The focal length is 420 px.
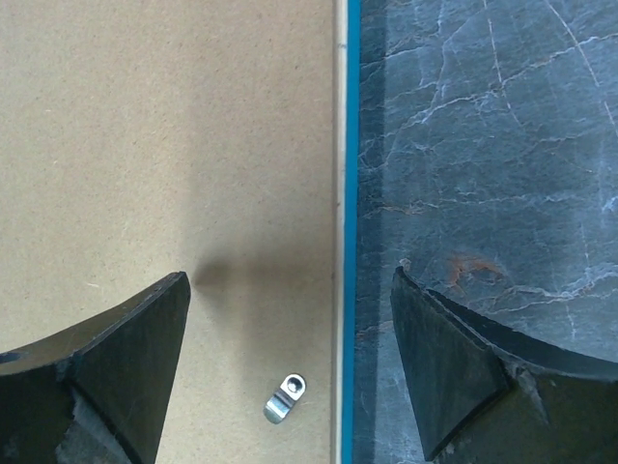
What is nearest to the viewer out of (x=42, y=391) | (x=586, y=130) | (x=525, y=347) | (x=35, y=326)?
(x=42, y=391)

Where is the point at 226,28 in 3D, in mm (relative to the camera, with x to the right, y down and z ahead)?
(-31, -75, 154)

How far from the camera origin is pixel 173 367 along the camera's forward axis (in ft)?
0.417

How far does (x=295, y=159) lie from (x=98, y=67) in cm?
9.2

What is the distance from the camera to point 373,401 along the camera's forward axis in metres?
0.163

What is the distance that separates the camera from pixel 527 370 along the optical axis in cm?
6.5

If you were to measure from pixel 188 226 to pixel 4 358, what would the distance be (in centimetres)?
9.7

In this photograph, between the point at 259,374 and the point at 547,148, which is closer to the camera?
the point at 547,148

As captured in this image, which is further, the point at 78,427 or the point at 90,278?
the point at 90,278

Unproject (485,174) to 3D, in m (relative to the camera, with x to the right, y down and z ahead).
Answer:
(0.059, -0.019, 0.142)

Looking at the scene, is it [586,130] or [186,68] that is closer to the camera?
[586,130]

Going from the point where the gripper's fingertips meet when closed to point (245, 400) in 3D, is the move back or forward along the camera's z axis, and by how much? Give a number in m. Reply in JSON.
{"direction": "forward", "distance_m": 0.019}

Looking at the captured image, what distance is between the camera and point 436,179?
14.7 centimetres

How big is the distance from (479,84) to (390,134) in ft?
0.106

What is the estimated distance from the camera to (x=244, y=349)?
16.6cm

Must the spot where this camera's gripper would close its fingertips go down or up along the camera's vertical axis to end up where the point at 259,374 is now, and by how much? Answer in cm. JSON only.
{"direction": "down", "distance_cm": 4.0}

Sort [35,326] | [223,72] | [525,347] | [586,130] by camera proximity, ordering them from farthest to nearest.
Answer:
[35,326] → [223,72] → [586,130] → [525,347]

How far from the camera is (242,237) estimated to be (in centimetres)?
16.1

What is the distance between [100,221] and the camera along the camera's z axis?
0.174 metres

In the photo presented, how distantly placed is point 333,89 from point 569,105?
0.074 m

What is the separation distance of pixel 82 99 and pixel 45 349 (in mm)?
126

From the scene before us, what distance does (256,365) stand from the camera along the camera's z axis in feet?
0.543

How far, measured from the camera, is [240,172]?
0.518ft

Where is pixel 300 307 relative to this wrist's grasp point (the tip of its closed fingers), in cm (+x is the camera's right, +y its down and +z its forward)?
(0.4, 1.1, 0.9)

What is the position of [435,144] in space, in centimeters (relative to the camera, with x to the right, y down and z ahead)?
(4.4, -3.0, 14.5)

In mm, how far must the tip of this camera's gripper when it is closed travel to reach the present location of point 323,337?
27

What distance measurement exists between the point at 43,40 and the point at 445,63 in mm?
162
